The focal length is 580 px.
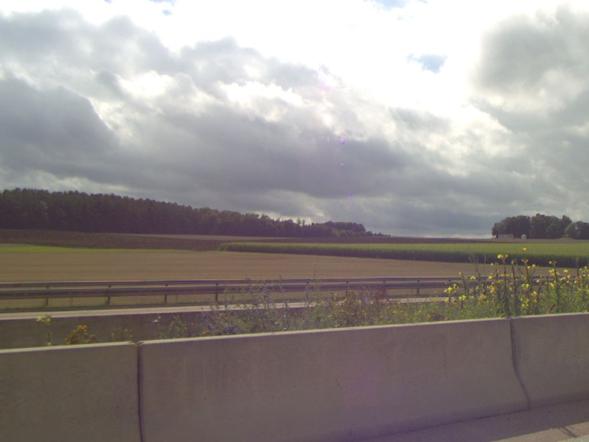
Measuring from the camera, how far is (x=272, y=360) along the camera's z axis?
4423mm

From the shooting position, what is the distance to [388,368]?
16.0 feet

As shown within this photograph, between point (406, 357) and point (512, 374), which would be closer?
point (406, 357)

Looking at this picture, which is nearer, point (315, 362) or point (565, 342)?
point (315, 362)

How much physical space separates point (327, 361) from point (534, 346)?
2394 millimetres

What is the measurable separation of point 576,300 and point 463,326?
7.44 feet

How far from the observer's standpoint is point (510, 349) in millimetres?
5499

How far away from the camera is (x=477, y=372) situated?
525 cm

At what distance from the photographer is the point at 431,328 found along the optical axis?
511 centimetres

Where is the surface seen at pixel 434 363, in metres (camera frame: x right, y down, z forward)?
(1.26, 1.23, 5.06)

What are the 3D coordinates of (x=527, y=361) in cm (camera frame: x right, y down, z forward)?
(234, 134, 558)

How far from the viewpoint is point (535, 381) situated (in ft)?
17.8

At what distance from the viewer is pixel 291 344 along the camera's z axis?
453cm

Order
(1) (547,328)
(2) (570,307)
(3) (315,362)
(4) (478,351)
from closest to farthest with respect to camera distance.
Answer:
1. (3) (315,362)
2. (4) (478,351)
3. (1) (547,328)
4. (2) (570,307)

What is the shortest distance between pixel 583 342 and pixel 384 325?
2.59 m

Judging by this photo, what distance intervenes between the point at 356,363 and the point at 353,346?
5.2 inches

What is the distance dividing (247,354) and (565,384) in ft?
11.0

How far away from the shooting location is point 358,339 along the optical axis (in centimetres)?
479

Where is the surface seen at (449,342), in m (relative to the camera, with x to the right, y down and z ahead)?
(1.44, 1.07, 5.21)

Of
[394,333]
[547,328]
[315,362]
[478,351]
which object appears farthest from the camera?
[547,328]

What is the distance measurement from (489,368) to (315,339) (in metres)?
1.89

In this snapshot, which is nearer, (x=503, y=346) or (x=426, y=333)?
(x=426, y=333)

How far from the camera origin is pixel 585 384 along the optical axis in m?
5.74
